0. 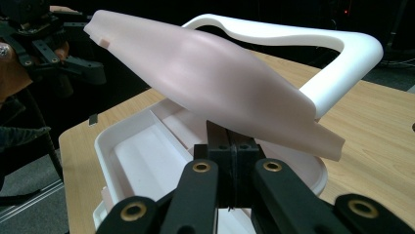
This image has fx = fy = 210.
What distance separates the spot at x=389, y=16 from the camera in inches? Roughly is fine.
59 in
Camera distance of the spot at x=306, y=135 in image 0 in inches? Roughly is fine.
4 in
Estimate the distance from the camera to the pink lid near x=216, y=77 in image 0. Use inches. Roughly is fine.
3 in
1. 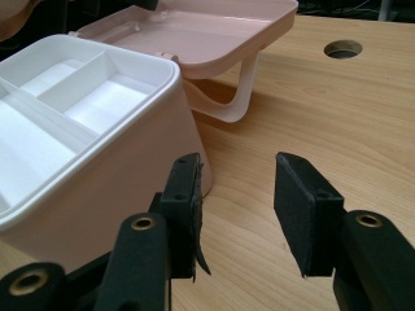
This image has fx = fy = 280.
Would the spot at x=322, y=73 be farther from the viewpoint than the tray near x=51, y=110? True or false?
True
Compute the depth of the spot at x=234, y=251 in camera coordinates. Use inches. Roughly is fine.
9 in
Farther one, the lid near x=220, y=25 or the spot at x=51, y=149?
The lid near x=220, y=25
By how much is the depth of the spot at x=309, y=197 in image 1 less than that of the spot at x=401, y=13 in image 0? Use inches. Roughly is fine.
54 in
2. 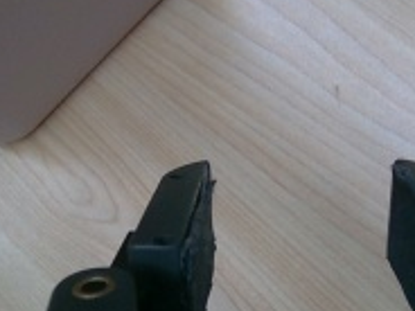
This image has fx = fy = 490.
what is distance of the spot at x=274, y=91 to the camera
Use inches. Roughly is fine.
8 in
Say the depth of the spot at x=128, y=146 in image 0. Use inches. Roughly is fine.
11 in
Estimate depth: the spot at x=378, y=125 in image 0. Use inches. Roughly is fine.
14 in
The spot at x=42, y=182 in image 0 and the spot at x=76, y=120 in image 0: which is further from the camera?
The spot at x=42, y=182 in image 0
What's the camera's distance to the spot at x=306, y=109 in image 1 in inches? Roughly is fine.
13 in
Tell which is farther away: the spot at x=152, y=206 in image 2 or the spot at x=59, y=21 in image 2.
The spot at x=59, y=21 in image 2
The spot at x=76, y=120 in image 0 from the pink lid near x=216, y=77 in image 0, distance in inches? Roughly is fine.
48 in
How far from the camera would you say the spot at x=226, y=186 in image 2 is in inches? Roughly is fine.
8 in
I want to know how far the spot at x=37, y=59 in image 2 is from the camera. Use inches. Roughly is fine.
8 in
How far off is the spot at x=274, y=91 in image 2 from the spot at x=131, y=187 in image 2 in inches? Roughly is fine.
3 in
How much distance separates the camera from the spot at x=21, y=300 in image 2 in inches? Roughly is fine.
8 in
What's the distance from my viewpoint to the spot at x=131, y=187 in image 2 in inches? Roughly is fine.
8 in
